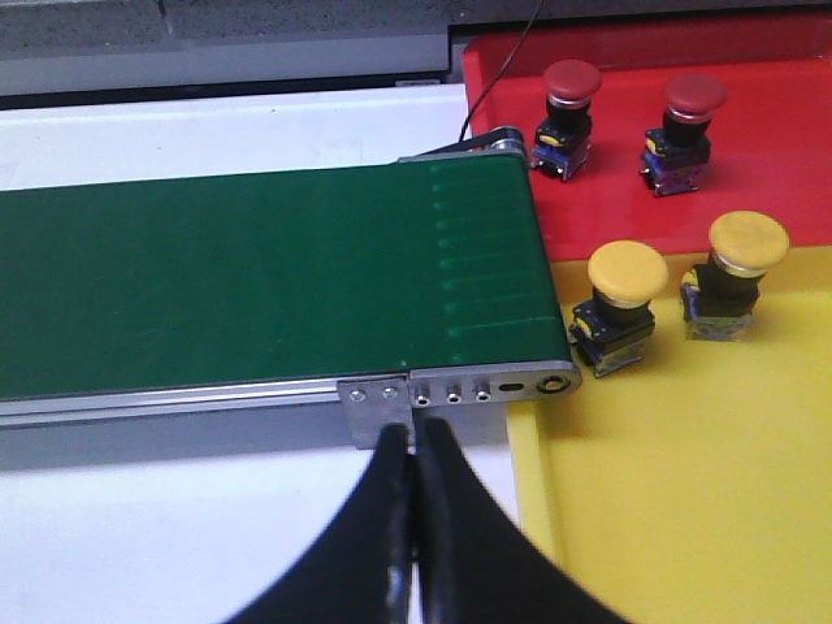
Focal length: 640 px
[request] gripper aperture needed for the yellow button located at x=628, y=269?
[A] 3.6 centimeters
[B] 6.8 centimeters
[reply] [A] 3.6 centimeters
[request] Which one's further back, the red plastic tray located at x=770, y=135 or the yellow plastic tray located at x=674, y=481?
[A] the red plastic tray
[B] the yellow plastic tray
[reply] [A] the red plastic tray
[request] What's the distance from my viewpoint to the yellow button located at x=628, y=269?
[A] 31.5 centimeters
[B] 16.6 centimeters
[reply] [A] 31.5 centimeters
[request] What distance is there between the red plastic tray located at x=770, y=135 and the yellow button located at x=628, y=269?
[A] 25.8 centimeters
[B] 16.8 centimeters
[reply] [A] 25.8 centimeters
